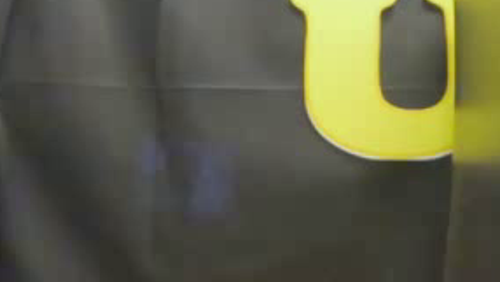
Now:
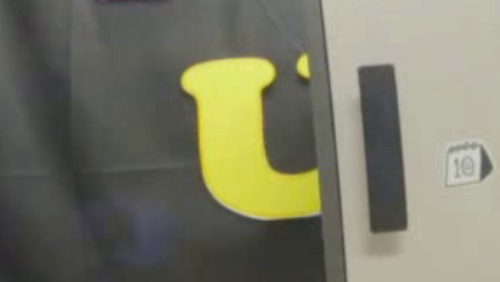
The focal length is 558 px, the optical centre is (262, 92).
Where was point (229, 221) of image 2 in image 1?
[329, 157]
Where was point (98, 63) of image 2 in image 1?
out of view
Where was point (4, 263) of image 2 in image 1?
[59, 187]
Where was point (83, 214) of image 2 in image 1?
[159, 136]
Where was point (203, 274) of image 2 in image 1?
[291, 215]
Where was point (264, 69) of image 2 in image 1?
out of view
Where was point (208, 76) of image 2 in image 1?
out of view
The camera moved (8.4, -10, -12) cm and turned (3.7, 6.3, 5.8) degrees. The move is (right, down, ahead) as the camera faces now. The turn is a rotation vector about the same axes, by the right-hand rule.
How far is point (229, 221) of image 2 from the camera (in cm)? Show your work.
In image 1: (329, 157)
Lens distortion: too large to triangulate
Depth by eye: about 97.7 cm
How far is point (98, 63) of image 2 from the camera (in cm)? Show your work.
In image 1: out of view, so can't triangulate
Depth by eye: about 107.7 cm
